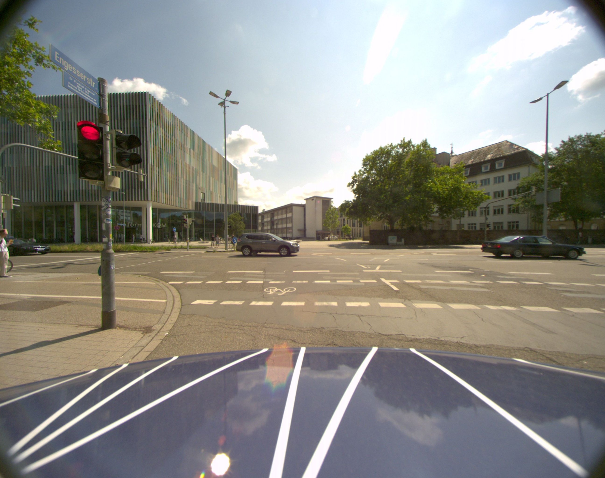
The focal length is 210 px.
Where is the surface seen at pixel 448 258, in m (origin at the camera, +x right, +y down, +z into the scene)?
(10.29, 1.26, 15.15)

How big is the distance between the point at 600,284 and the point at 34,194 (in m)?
71.0

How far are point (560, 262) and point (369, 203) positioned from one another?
2096cm

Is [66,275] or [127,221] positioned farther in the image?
[127,221]

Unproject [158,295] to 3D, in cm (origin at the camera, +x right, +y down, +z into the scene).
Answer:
(-419, 155, 612)

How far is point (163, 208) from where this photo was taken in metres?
50.8

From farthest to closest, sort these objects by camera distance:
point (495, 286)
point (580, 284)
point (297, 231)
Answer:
point (297, 231), point (580, 284), point (495, 286)

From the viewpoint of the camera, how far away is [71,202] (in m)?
41.1

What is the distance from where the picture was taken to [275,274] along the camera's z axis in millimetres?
8921

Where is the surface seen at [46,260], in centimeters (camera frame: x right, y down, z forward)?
(-1795, 134, 1484)

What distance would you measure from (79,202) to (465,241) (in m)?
68.8

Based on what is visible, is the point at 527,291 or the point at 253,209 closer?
the point at 527,291

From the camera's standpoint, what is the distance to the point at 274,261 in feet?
43.4

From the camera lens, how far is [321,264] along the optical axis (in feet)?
40.4

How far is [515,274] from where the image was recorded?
9579 millimetres

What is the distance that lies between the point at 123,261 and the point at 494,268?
22.2 m

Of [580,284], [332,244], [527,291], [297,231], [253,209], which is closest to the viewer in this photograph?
[527,291]

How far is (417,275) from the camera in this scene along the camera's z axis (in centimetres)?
913

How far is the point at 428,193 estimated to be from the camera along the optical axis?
27.3 meters

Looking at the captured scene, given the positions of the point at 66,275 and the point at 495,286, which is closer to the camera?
the point at 495,286

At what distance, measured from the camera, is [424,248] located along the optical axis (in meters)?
30.2

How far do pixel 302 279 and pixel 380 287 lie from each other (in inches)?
112

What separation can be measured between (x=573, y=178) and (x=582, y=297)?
42394mm
